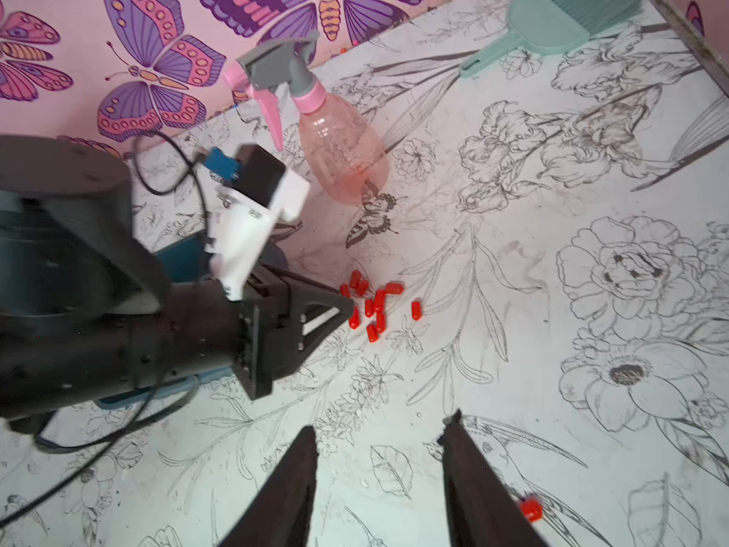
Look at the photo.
- depth of the spot at (578, 512)
Answer in cm. Leave out the unit.
= 22.2
- Which sits further from the lens, the spot at (92, 425) or the spot at (225, 41)?
= spot at (225, 41)
- How far is the spot at (572, 350) from me, looking through this camera, in cm? Leave out the unit.
= 25.3
- Depth check: is the spot at (386, 324) in front of the spot at (357, 28) from the camera's point of view? True or false?
= True
- If I drew a straight line from the spot at (92, 425) to the spot at (572, 350), how long would it be, in cm? Leave out the unit.
= 58.6
